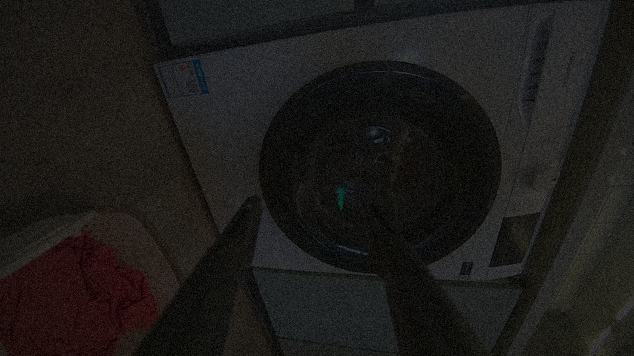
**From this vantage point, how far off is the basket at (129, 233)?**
Its depth is about 14.8 inches.

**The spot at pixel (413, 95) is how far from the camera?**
Its depth is about 16.2 inches.

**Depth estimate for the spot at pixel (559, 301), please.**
Estimated at 52.5 inches.

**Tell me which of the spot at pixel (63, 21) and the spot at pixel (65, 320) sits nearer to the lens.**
The spot at pixel (65, 320), it seems.

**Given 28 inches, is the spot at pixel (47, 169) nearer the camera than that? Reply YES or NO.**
YES

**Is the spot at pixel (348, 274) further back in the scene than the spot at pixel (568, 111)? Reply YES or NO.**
YES

